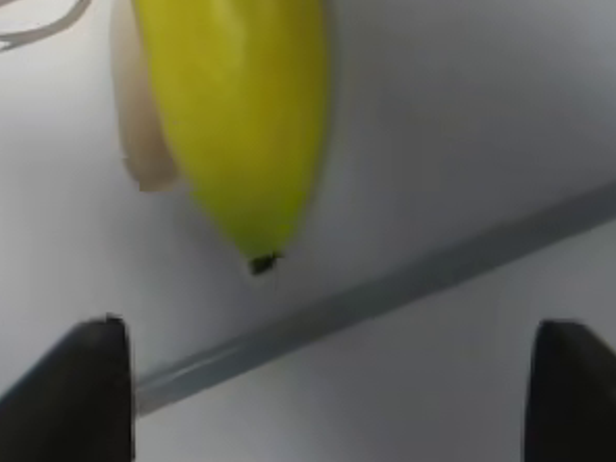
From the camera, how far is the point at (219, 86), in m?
Approximately 0.17 meters.
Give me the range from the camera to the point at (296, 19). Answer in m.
That's 0.17 meters.
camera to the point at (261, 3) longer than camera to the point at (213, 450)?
No
